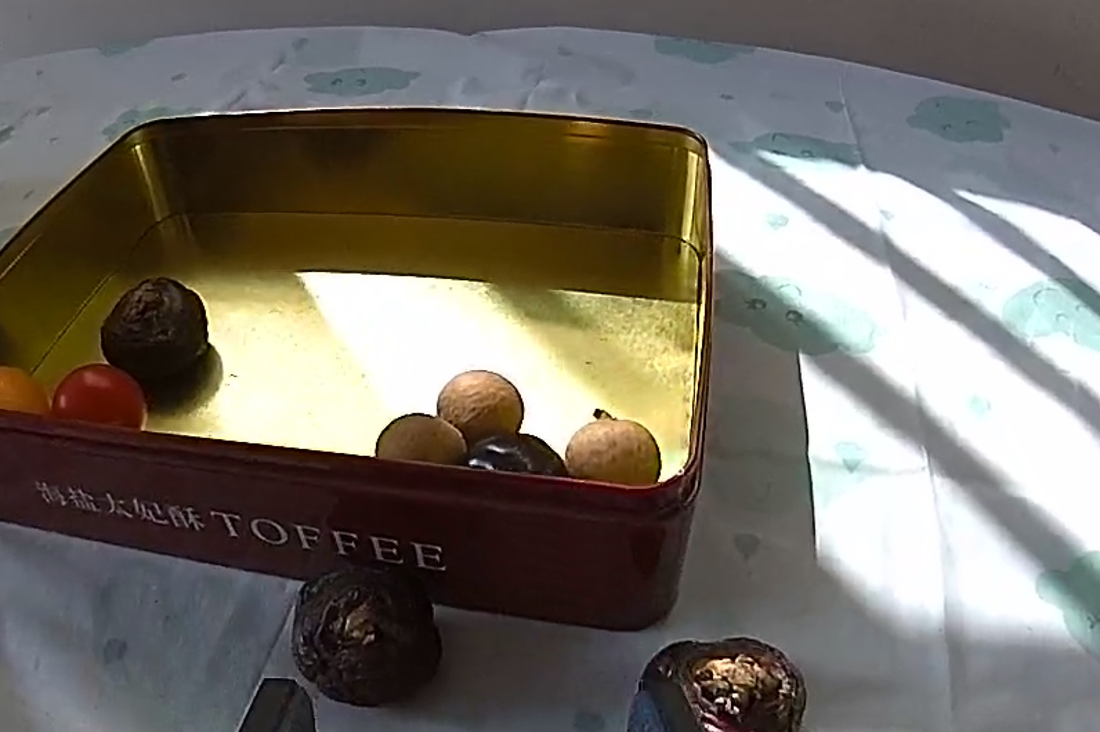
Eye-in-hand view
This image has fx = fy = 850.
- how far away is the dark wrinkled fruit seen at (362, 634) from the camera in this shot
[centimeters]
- 18.5 centimeters
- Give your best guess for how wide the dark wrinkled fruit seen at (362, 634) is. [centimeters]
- 3.4 centimeters
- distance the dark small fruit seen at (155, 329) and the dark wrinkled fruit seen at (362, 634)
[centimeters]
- 14.3 centimeters
